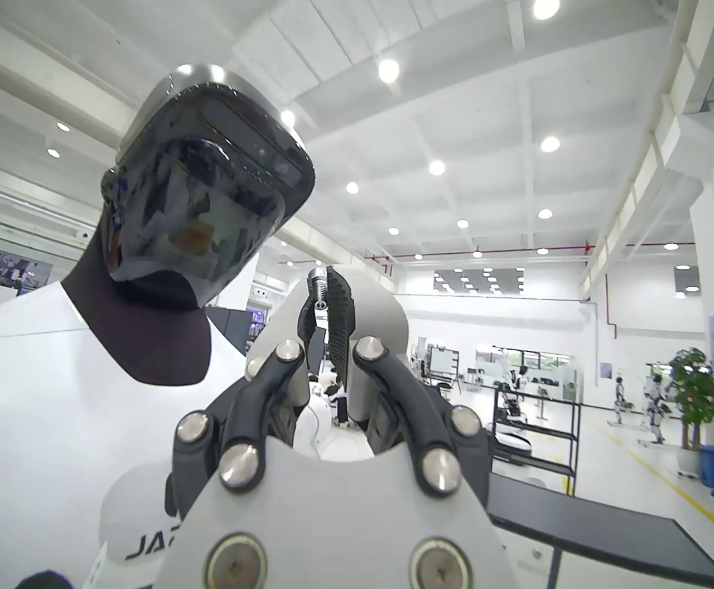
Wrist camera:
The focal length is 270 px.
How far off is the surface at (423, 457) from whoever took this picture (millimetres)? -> That's 59 mm.
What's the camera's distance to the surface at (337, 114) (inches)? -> 167.2 in from the camera.
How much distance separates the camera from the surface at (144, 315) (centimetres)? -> Approximately 25.1 cm.
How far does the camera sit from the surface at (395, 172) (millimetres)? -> Its depth is about 5017 mm.
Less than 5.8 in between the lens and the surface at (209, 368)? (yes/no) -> No
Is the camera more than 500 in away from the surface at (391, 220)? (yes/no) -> No
